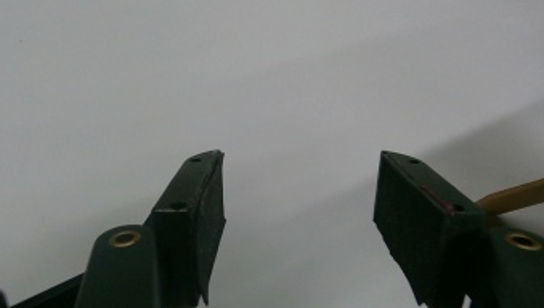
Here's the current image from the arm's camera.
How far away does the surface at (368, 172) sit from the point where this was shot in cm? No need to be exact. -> 19 cm.
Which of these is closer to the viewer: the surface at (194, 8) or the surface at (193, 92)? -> The surface at (193, 92).
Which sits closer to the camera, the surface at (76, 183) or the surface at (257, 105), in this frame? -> The surface at (76, 183).
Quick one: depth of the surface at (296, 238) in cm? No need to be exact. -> 16 cm.
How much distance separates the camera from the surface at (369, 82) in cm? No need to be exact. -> 22 cm.
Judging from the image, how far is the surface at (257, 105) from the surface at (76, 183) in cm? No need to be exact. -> 10 cm.
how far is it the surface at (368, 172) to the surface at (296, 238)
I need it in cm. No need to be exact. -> 6 cm.
